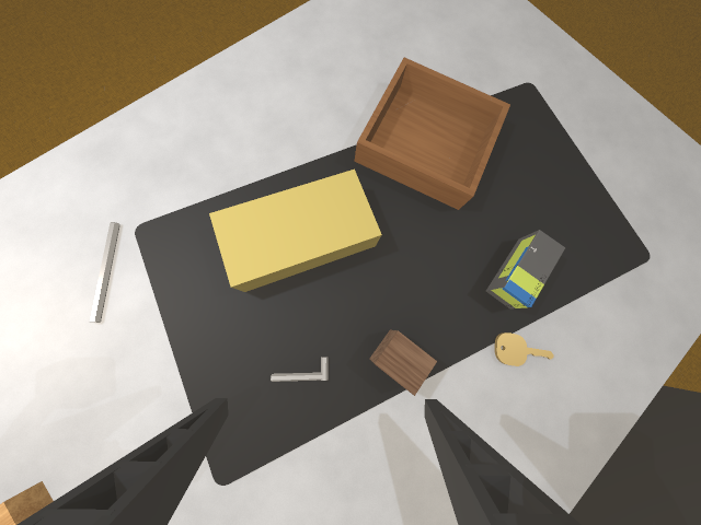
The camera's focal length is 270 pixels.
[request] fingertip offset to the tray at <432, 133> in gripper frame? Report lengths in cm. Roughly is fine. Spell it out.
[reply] right: nine centimetres / up: sixteen centimetres / forward: twenty centimetres
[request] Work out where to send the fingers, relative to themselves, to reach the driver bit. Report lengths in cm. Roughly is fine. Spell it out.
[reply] left: twenty centimetres / up: three centimetres / forward: thirteen centimetres
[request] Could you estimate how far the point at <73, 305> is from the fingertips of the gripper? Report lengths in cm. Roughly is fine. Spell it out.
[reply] twenty-five centimetres
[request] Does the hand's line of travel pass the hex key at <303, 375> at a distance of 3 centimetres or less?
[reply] no
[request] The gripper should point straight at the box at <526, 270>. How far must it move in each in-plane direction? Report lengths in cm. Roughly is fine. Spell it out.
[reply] right: fifteen centimetres / up: three centimetres
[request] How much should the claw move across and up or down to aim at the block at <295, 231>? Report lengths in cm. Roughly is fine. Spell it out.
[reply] left: four centimetres / up: six centimetres
